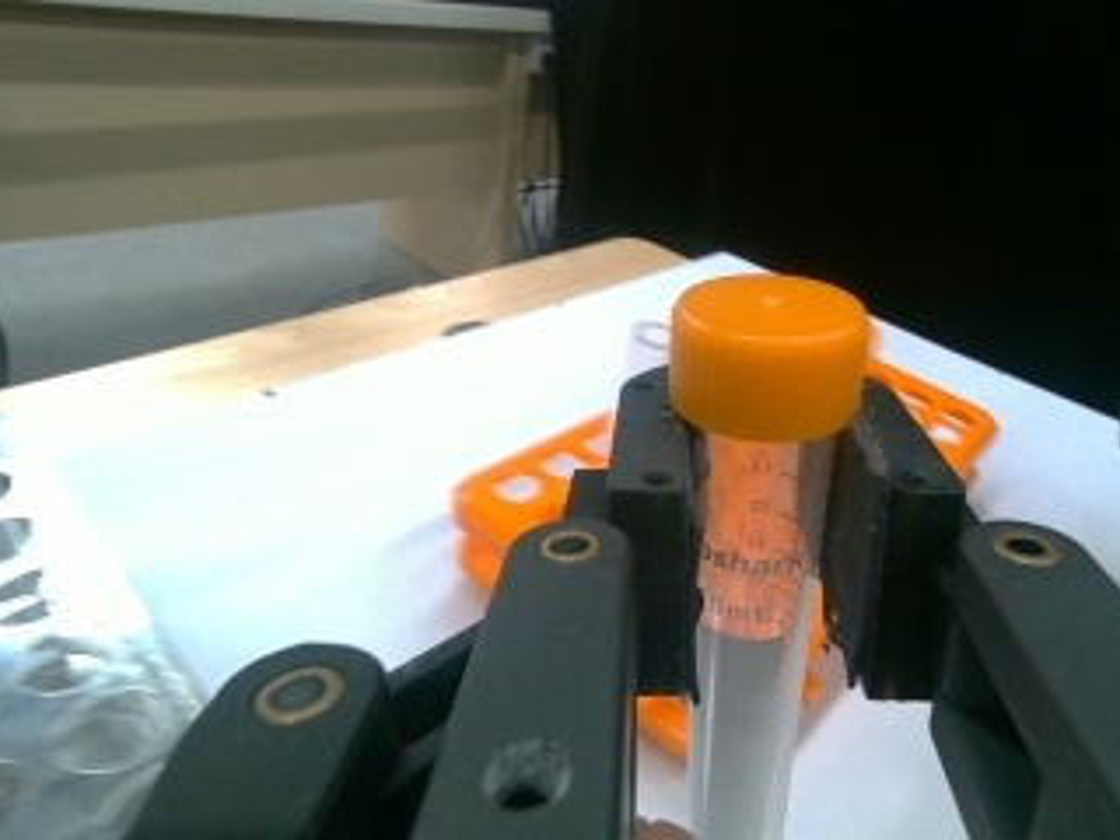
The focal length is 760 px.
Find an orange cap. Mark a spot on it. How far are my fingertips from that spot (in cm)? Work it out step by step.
Where the fingertips would meet: pixel (738, 433), depth ≈ 11.2 cm
Orange cap: pixel (768, 358), depth ≈ 8.3 cm
Ahead = object depth - fingertip depth = 8.3 - 11.2 = -2.9 cm
Right of the fingertips ≈ 0.1 cm
Down from the fingertips ≈ -0.9 cm
Total distance = sqrt(ahead^2 + right^2 + down^2) = sqrt((-2.9)^2 + 0.1^2 + (-0.9)^2) = 3.0 cm
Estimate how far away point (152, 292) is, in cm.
182.5
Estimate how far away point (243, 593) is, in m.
0.272
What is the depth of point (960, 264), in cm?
113.9
